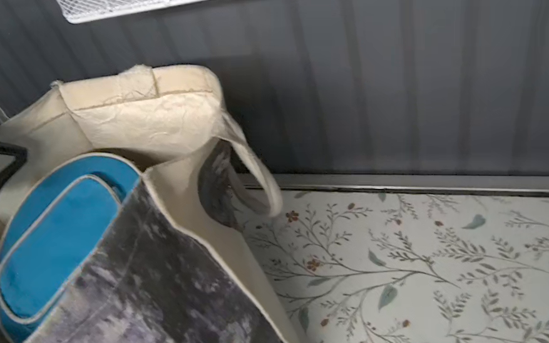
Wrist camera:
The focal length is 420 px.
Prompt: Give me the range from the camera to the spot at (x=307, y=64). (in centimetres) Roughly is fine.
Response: Maybe 49 centimetres.

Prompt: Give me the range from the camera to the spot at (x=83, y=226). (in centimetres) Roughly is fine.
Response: Maybe 39 centimetres.

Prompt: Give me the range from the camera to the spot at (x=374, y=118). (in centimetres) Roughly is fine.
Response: Maybe 53 centimetres.

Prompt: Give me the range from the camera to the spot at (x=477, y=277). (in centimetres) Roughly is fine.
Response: Maybe 50 centimetres.

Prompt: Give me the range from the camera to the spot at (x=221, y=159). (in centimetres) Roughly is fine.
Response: Maybe 37 centimetres.

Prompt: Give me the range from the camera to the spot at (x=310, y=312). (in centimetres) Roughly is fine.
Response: Maybe 52 centimetres.

